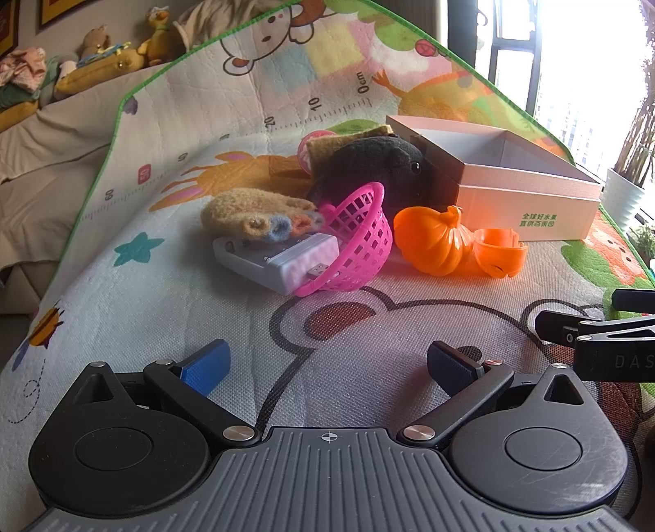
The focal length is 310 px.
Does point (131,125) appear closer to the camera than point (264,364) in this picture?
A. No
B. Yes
A
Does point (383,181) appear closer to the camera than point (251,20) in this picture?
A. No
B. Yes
B
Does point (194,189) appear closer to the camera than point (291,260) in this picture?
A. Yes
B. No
B
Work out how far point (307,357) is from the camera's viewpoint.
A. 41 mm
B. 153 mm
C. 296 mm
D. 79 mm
B
